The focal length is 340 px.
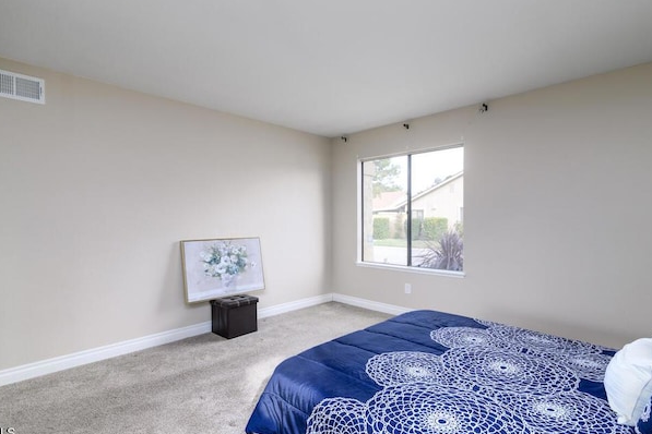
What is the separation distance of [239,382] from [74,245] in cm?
185

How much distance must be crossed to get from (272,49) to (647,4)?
2303 mm

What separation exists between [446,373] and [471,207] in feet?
8.06

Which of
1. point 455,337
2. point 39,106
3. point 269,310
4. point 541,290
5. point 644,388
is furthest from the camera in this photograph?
point 269,310

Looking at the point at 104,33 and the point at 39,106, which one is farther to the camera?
the point at 39,106

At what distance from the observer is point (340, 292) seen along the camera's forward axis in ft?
17.0

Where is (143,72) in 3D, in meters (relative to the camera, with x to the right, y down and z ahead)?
(-1.54, -1.22, 2.88)

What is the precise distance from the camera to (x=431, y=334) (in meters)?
2.33

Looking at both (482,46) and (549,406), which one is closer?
(549,406)

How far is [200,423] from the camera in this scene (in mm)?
2091

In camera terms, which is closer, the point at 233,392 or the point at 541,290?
the point at 233,392

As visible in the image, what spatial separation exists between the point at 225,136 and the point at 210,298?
6.07ft

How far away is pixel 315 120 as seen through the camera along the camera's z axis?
434 centimetres

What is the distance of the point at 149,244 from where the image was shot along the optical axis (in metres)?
3.37

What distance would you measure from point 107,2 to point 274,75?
1303 millimetres

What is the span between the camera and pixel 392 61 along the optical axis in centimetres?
276

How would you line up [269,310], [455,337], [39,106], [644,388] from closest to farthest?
[644,388] < [455,337] < [39,106] < [269,310]

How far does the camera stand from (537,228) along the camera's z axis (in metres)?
3.36

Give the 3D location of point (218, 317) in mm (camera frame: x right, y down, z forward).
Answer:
(-1154, 1088, 3672)

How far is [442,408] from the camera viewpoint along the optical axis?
1423 mm

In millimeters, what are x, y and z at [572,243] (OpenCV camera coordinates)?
(2225, 242, 3160)

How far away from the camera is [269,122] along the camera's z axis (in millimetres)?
4431

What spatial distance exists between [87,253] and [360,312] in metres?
3.15
